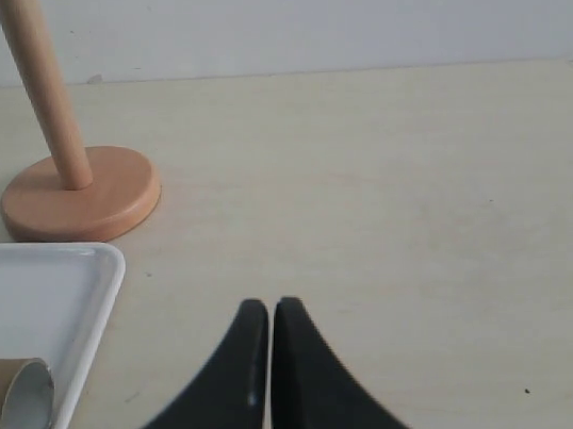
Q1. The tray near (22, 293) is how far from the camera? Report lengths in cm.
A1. About 36.7cm.

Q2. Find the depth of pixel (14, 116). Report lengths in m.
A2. About 0.595m from the camera.

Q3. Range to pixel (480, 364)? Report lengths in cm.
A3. Maybe 31.0cm.

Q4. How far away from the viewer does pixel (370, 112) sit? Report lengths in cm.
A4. That's 56.6cm.

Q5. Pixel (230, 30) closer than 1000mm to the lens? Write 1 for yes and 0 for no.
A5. 1

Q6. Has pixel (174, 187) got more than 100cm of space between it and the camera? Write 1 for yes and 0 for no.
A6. 0

